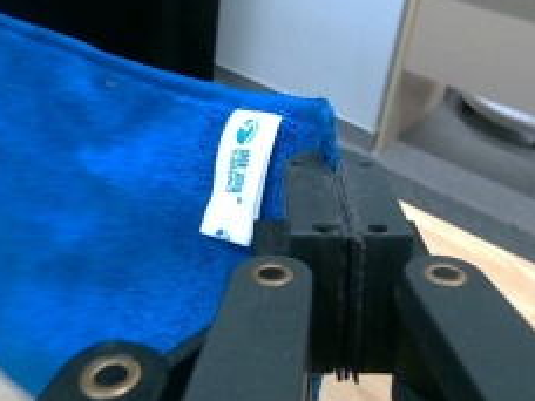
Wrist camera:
Input: Given the blue cloth and the small white tag, return the one farther from the camera.
Output: blue cloth
Input: The length of the small white tag is what? Give it in m. Number only.
Output: 0.036
